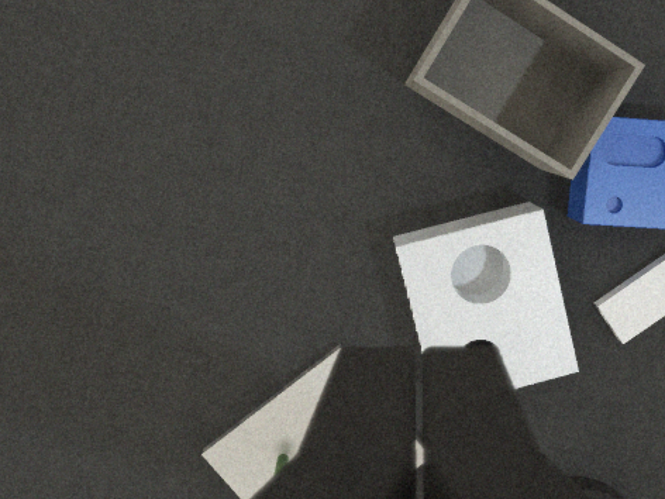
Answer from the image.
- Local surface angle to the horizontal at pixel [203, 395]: 0°
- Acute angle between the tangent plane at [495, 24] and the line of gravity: 90°
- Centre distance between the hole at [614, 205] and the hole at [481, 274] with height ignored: 9 cm
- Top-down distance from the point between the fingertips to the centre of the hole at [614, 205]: 15 cm
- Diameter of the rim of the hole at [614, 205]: 1 cm
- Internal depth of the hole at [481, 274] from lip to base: 2 cm
